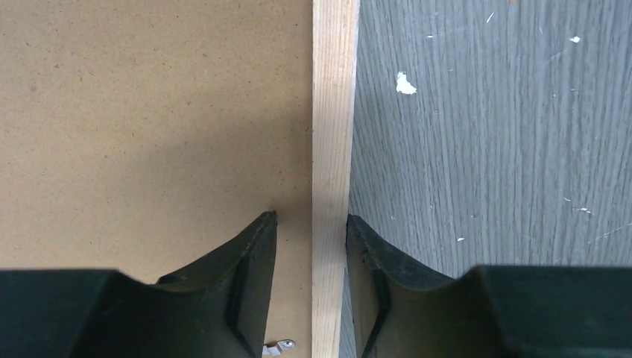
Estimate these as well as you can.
Along the camera's viewing axis, the surface at (566, 35) is 11.8 centimetres out.
Along the camera's viewing axis, the surface at (493, 32) is 11.9 centimetres out.
Along the camera's viewing axis, the surface at (504, 48) is 12.1 centimetres out.
Along the camera's viewing axis, the surface at (350, 125) is 13.2 centimetres out.
Along the camera's viewing axis, the surface at (251, 230) is 11.6 centimetres out.
Along the camera's viewing axis, the surface at (437, 263) is 16.7 centimetres out.
